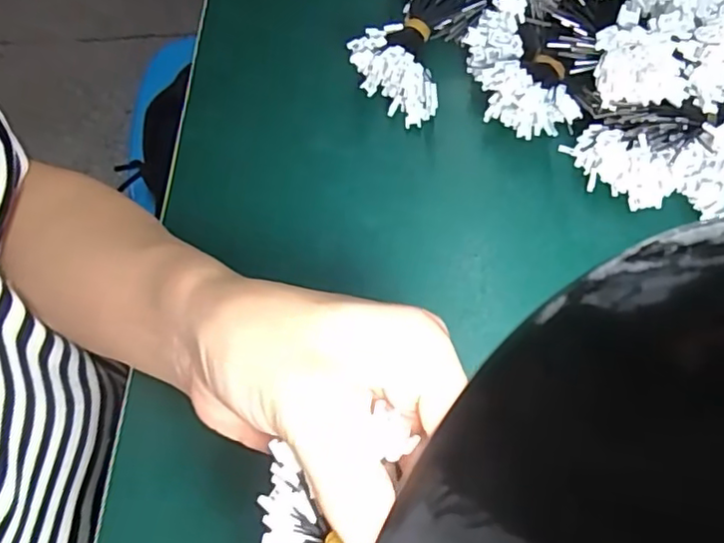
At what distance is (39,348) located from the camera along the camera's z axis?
1.007ft

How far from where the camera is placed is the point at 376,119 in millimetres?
345

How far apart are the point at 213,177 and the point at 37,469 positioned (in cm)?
16.2

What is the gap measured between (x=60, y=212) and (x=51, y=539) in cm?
14.6

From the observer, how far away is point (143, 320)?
0.238 meters

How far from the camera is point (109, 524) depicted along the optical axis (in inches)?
11.24

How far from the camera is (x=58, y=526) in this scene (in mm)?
301

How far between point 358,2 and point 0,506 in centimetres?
32.0

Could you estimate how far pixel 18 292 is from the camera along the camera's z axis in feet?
0.998

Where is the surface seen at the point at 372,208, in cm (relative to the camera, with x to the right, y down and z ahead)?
(0.6, -3.5, 33.1)

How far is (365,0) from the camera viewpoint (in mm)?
384

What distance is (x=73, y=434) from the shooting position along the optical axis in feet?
1.029

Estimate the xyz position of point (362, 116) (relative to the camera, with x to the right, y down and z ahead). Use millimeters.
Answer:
(1, -90, 347)

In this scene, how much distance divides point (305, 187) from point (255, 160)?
36mm

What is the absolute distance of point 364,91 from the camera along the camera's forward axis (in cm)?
34.7

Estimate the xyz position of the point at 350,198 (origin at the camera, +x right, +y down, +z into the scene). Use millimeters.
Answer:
(-6, -41, 332)

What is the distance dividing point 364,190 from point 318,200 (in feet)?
0.085

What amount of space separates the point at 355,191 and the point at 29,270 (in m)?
0.156
